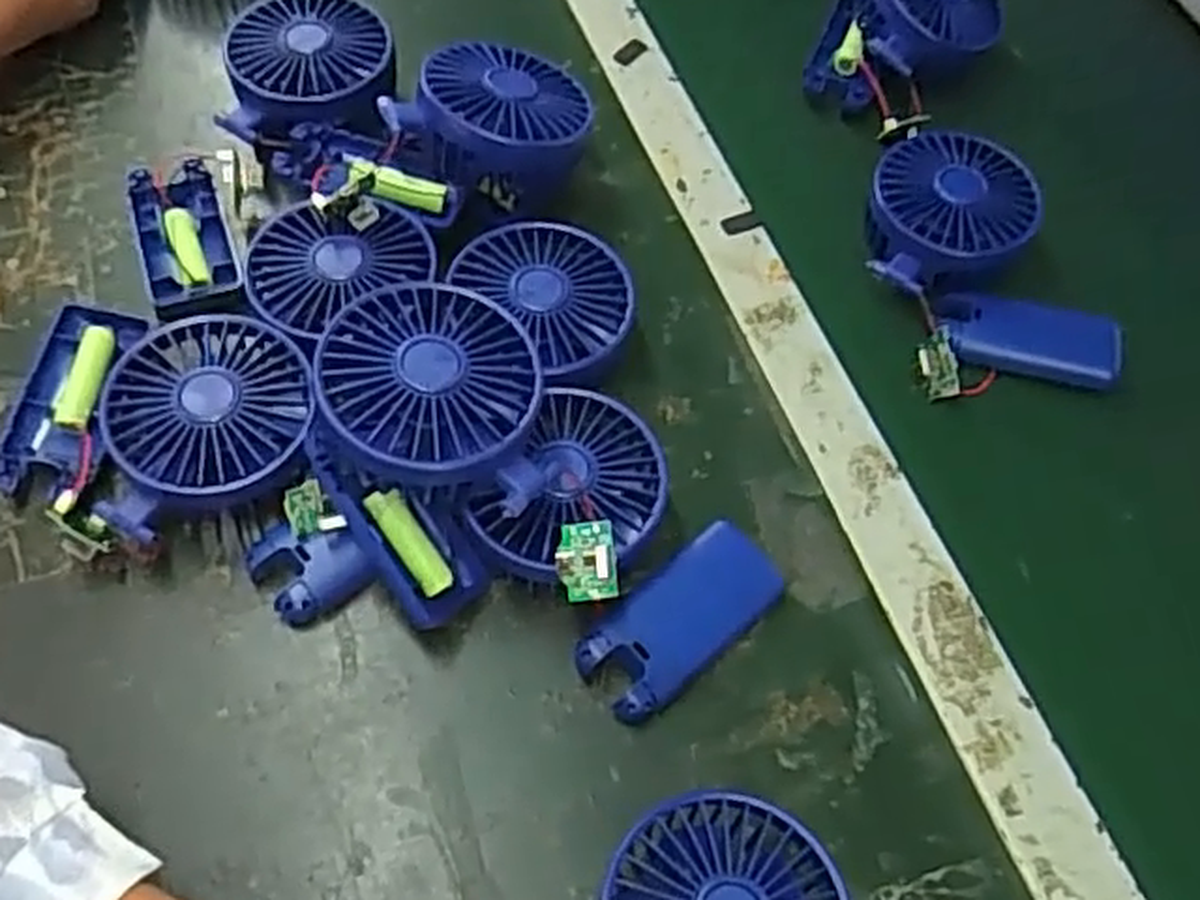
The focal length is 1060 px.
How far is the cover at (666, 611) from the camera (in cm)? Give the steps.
Edge pixels: (613, 711), (772, 561)
Physical size ≈ 9.4 cm
Apparent size = √((772 - 613)² + (711 - 561)²) = 219 px
Depth = focal length · physical size / apparent size = 1060 · 9.4 / 219 = 45.5 cm
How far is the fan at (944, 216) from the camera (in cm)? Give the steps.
Edge pixels: (867, 206), (1044, 206)
Physical size ≈ 9.6 cm
Apparent size = 1044 - 867 = 177 px
Depth = focal length · physical size / apparent size = 1060 · 9.6 / 177 = 57.5 cm
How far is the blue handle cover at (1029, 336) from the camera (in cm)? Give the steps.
Edge pixels: (941, 321), (1123, 358)
Physical size ≈ 9.7 cm
Apparent size = √((1123 - 941)² + (358 - 321)²) = 186 px
Depth = focal length · physical size / apparent size = 1060 · 9.7 / 186 = 55.3 cm
